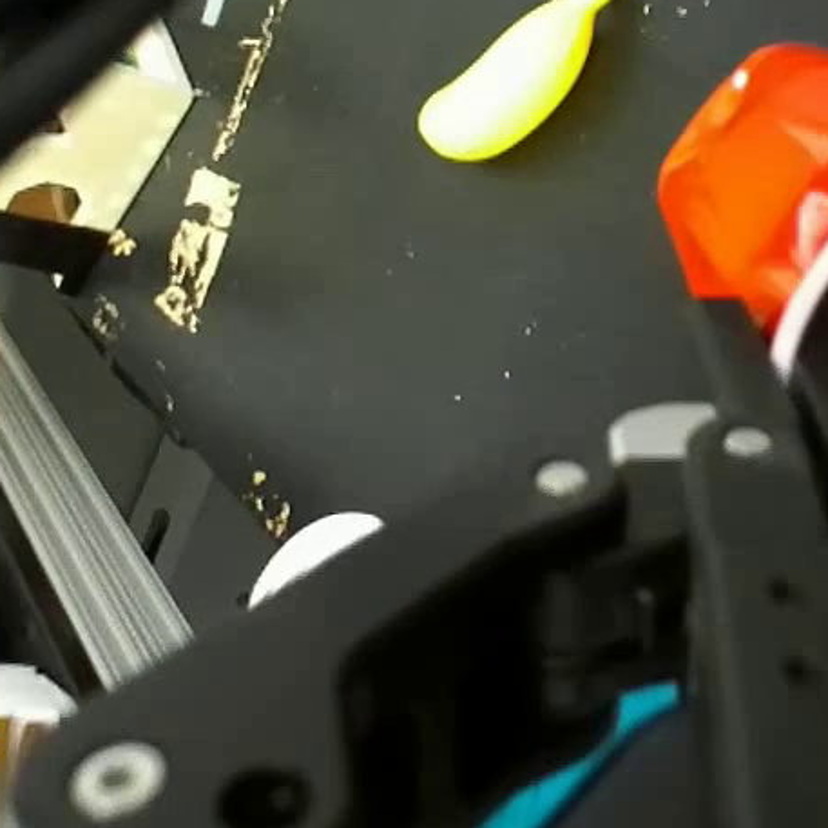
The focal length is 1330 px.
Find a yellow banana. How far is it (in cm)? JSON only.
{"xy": [477, 115], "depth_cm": 47.0}
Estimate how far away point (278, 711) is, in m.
0.092
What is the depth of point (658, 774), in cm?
8.9
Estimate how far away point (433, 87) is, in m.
0.532
